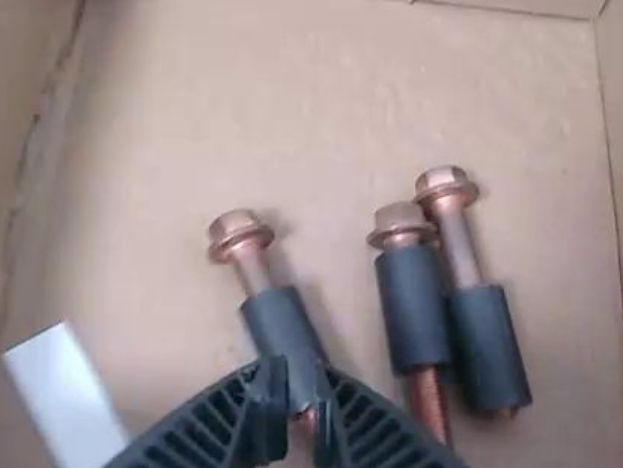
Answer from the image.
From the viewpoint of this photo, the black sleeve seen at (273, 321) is 18 centimeters away.
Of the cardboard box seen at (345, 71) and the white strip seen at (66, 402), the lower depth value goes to the white strip.
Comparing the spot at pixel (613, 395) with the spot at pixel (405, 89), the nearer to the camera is the spot at pixel (613, 395).
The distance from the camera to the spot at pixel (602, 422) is 19 centimeters.
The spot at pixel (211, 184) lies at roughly 22 centimeters from the camera.
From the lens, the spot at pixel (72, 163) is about 22 centimeters away.
